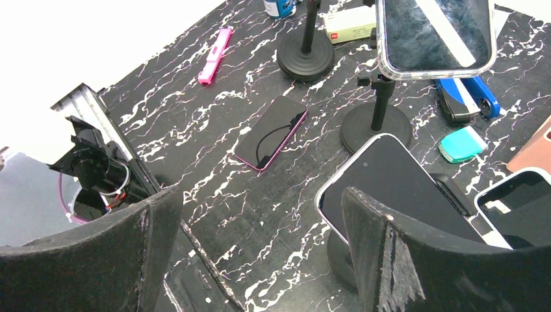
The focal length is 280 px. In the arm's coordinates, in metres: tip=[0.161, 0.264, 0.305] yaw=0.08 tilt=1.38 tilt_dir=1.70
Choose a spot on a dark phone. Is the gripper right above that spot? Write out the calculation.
Dark phone: pixel (513, 204)
Spot straight below the gripper: (317, 266)
Gap right in the image: about 0.223 m
Gap up in the image: about 0.041 m
Image right, in the arm's axes = (cos(yaw), sin(yaw)) = (cos(0.08), sin(0.08)) = (0.997, 0.080)
Image up, in the arm's axes = (-sin(yaw), cos(yaw)) = (-0.080, 0.997)
Move = gap right * image right + gap up * image up = 0.223 * (0.997, 0.080) + 0.041 * (-0.080, 0.997) = (0.219, 0.059) m
New position = tip + move = (0.161, 0.264) + (0.219, 0.059) = (0.380, 0.323) m
Length of the move = sqrt(0.219^2 + 0.059^2) = 0.227 m
Lined up (within 0.02 m)? 0.227 >= 0.02, so no
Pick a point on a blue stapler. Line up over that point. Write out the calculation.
Blue stapler: pixel (467, 99)
Spot straight below the gripper: (317, 266)
Gap right in the image: about 0.254 m
Gap up in the image: about 0.229 m
Image right, in the arm's axes = (cos(yaw), sin(yaw)) = (cos(0.08), sin(0.08)) = (0.997, 0.080)
Image up, in the arm's axes = (-sin(yaw), cos(yaw)) = (-0.080, 0.997)
Move = gap right * image right + gap up * image up = 0.254 * (0.997, 0.080) + 0.229 * (-0.080, 0.997) = (0.235, 0.249) m
New position = tip + move = (0.161, 0.264) + (0.235, 0.249) = (0.396, 0.513) m
Length of the move = sqrt(0.235^2 + 0.249^2) = 0.342 m
Lined up before the move (within 0.02 m)? 0.342 >= 0.02, so no
